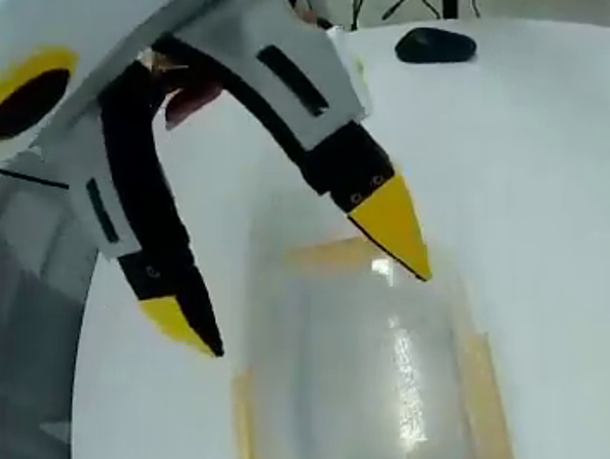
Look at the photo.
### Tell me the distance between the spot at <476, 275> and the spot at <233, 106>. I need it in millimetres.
Roughly 387 millimetres.

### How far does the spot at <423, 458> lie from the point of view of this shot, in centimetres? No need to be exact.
Roughly 17 centimetres.

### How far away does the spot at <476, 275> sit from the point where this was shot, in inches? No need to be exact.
Roughly 9 inches.

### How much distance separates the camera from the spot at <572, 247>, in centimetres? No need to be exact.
Roughly 21 centimetres.

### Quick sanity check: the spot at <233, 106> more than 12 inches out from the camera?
Yes.

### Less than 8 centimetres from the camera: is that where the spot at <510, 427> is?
No.

